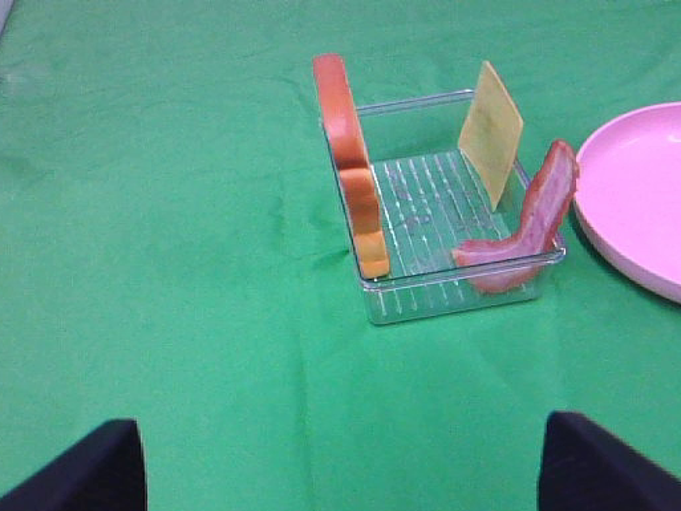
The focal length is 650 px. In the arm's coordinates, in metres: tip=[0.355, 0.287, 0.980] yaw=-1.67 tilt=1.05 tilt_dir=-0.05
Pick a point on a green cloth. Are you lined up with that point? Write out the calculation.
Green cloth: at (137, 258)
Where the gripper would land if it went straight down: below the picture
Offset right in the picture ≈ -0.170 m
Offset up in the picture ≈ 0.287 m
Picture right, in the arm's axes = (cos(yaw), sin(yaw)) = (cos(-1.67), sin(-1.67)) = (-0.099, -0.995)
Picture up, in the arm's axes = (-sin(yaw), cos(yaw)) = (0.995, -0.099)
Move = offset right · picture right + offset up · picture up = -0.170 · (-0.099, -0.995) + 0.287 · (0.995, -0.099) = (0.302, 0.141) m
Target = tip + move = (0.355, 0.287) + (0.302, 0.141) = (0.657, 0.428) m
Distance to move = √(0.302² + 0.141²) = 0.333 m
Lined up (within 0.02 m)? 0.333 ≥ 0.02, so no
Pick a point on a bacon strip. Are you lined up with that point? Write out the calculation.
Bacon strip: at (550, 193)
Where the gripper would land if it went straight down: below the picture
Offset right in the picture ≈ 0.126 m
Offset up in the picture ≈ 0.266 m
Picture right, in the arm's axes = (cos(yaw), sin(yaw)) = (cos(-1.67), sin(-1.67)) = (-0.099, -0.995)
Picture up, in the arm's axes = (-sin(yaw), cos(yaw)) = (0.995, -0.099)
Move = offset right · picture right + offset up · picture up = 0.126 · (-0.099, -0.995) + 0.266 · (0.995, -0.099) = (0.252, -0.152) m
Target = tip + move = (0.355, 0.287) + (0.252, -0.152) = (0.607, 0.135) m
Distance to move = √(0.252² + (-0.152)²) = 0.294 m
Lined up (within 0.02 m)? 0.294 ≥ 0.02, so no
